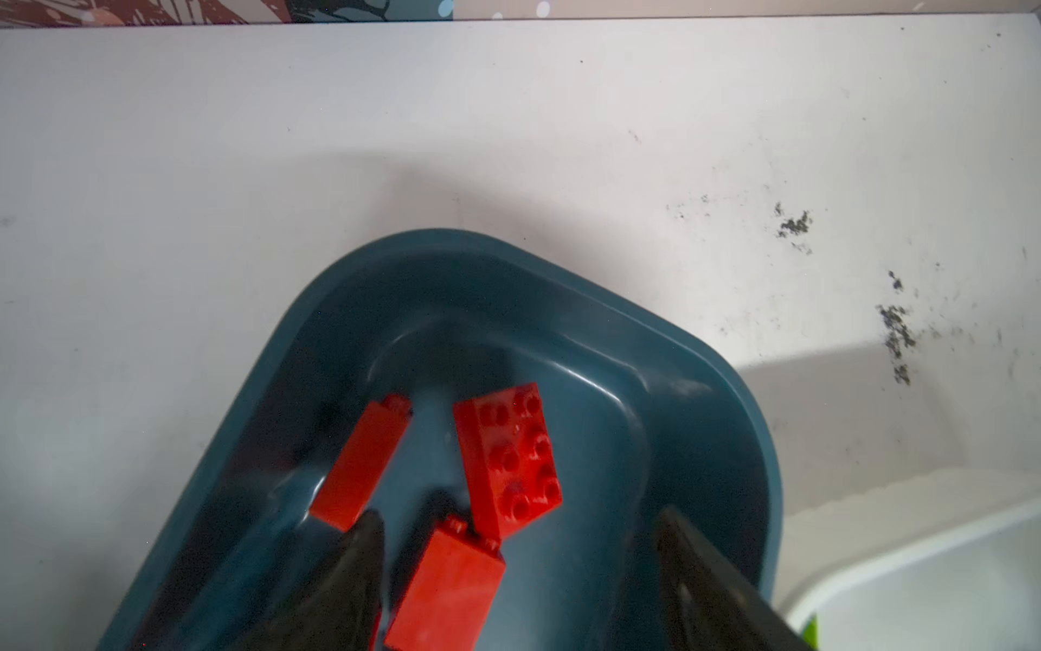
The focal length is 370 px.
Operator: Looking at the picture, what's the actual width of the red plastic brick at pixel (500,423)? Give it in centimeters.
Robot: about 3.6 cm
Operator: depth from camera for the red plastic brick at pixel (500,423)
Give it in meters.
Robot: about 0.145 m
